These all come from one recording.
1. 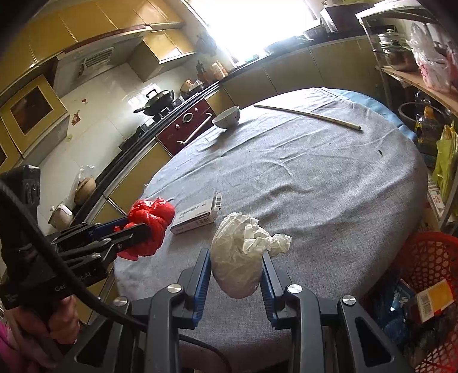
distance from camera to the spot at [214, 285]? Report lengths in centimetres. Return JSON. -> {"answer_cm": 21.6}
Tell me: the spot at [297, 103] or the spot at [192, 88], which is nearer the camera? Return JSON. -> {"answer": "spot at [297, 103]"}
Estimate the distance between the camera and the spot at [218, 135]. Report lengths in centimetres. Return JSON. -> {"answer_cm": 68.9}
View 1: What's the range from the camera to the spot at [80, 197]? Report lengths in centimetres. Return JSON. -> {"answer_cm": 83.2}
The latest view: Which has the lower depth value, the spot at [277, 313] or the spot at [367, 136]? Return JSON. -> {"answer": "spot at [277, 313]"}
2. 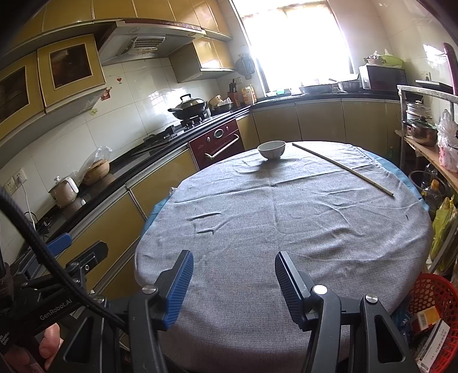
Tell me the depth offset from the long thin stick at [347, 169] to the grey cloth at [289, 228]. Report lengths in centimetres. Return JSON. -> {"answer_cm": -12.6}
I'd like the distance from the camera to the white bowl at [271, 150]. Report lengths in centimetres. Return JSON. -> {"answer_cm": 68.1}
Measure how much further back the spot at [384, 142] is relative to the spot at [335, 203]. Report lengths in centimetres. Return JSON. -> {"answer_cm": 76.5}
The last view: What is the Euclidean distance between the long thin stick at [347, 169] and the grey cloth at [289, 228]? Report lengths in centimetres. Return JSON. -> {"answer_cm": 31.6}
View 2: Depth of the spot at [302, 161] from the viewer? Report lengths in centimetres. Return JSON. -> {"answer_cm": 64.0}
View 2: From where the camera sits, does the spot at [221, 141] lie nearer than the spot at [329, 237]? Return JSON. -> {"answer": false}
